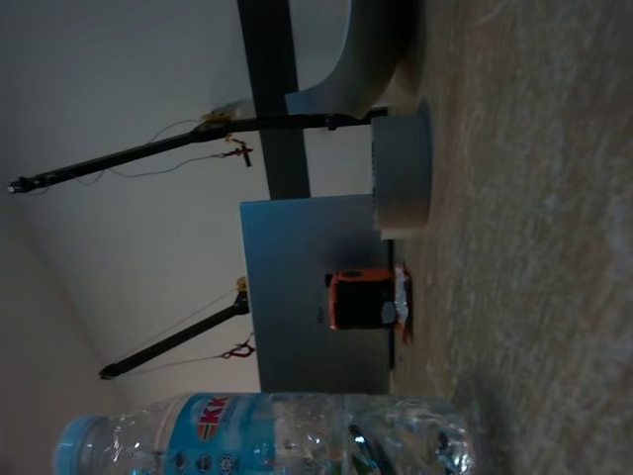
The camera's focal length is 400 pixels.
Of pixel (464, 337) and pixel (518, 371), the lower depth value goes to pixel (518, 371).
Pixel (508, 135) lies at roughly 3 inches from the camera.
The estimated depth of pixel (561, 330) from the camera is 3 inches.
